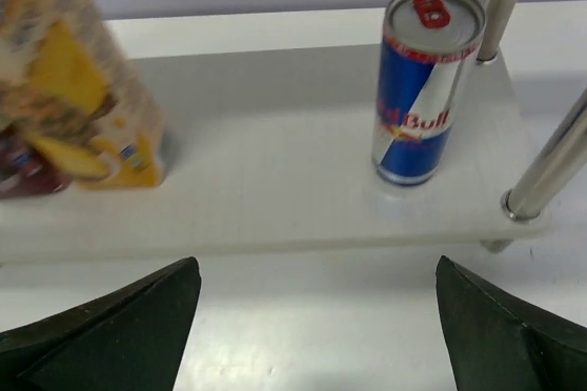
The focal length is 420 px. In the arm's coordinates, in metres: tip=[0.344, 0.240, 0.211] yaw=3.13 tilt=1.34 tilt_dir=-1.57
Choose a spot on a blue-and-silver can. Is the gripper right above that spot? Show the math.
Blue-and-silver can: at (419, 84)
Where the gripper would land: (341, 354)
Offset right in the image ≈ 0.050 m
Offset up in the image ≈ 0.111 m
Image right, in the arm's axes = (cos(yaw), sin(yaw)) = (cos(3.13), sin(3.13)) = (-1.000, 0.012)
Image up, in the arm's axes = (-sin(yaw), cos(yaw)) = (-0.012, -1.000)
Move = offset right × image right + offset up × image up = 0.050 × (-1.000, 0.012) + 0.111 × (-0.012, -1.000) = (-0.051, -0.110) m
Target = tip + move = (0.344, 0.240) + (-0.051, -0.110) = (0.293, 0.130) m
Length of the move = √((-0.051)² + (-0.110)²) = 0.121 m
Lined up (within 0.02 m)? 0.121 ≥ 0.02, so no
